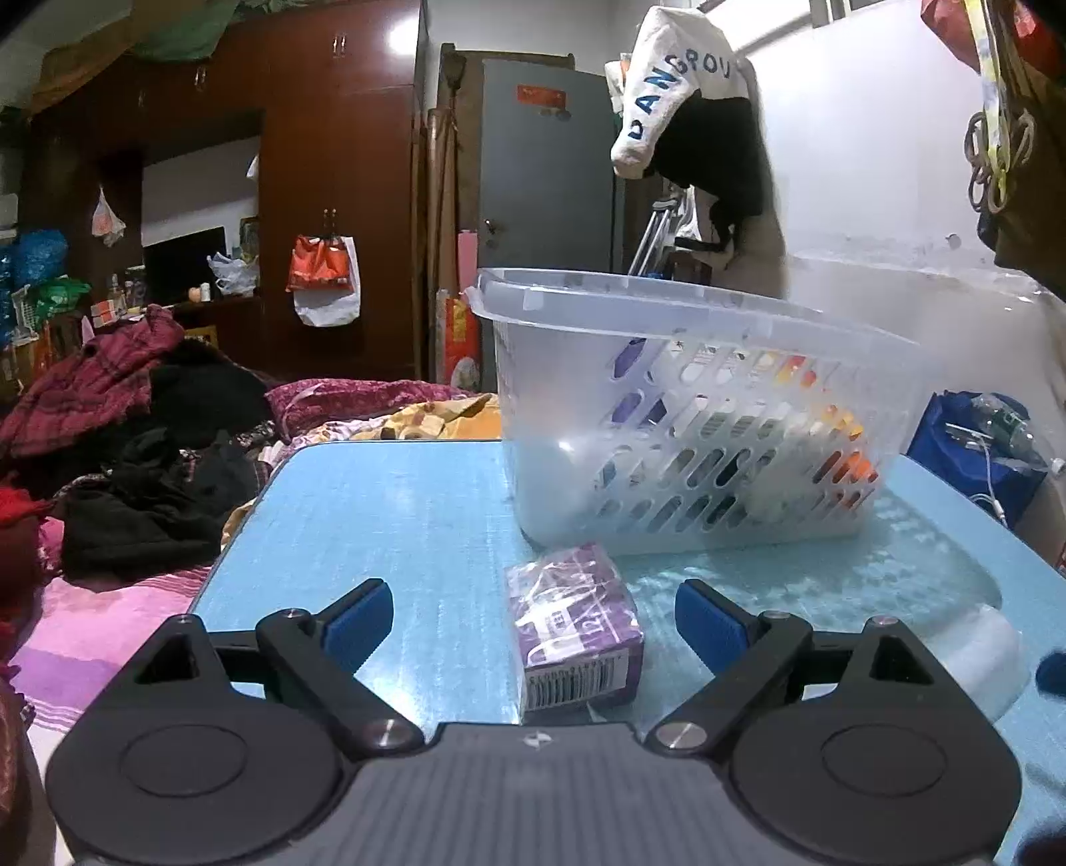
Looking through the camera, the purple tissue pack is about 0.16m away.
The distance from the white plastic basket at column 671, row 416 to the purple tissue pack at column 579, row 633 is 0.10m.
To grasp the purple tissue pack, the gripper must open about 0.04m.
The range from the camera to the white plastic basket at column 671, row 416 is 0.21m.
